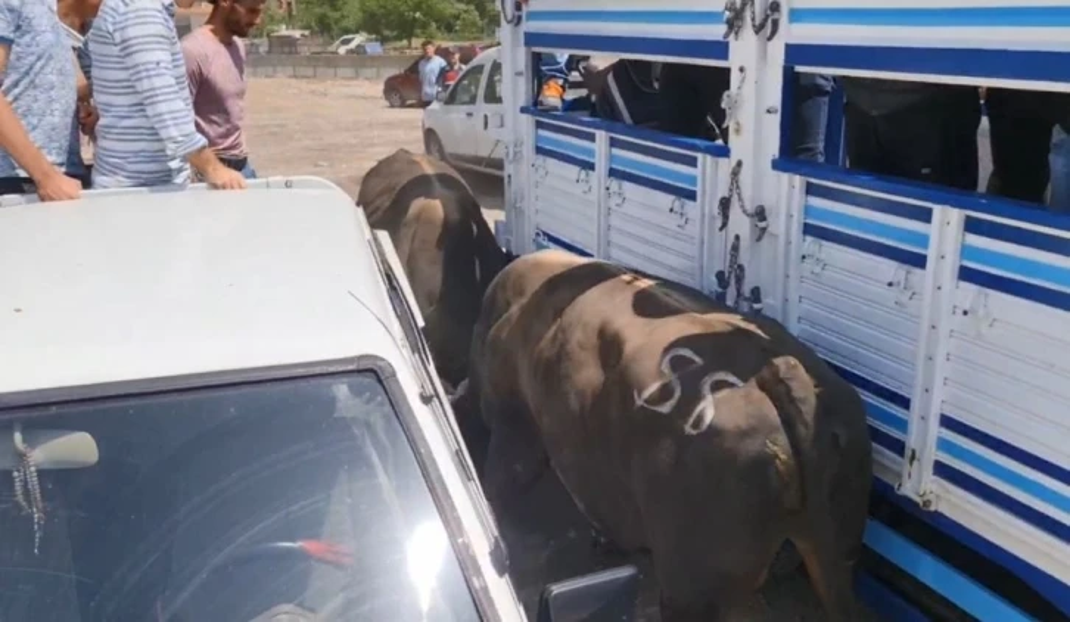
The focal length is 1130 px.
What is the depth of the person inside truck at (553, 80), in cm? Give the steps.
Edge pixels: (555, 52), (552, 108)
Real span ≈ 32.1 cm
Apparent span = √((555 − 552)² + (108 − 52)²) = 56 px
Distance = focal length × real span / apparent span = 1130 × 32.1 / 56 = 647.7 cm
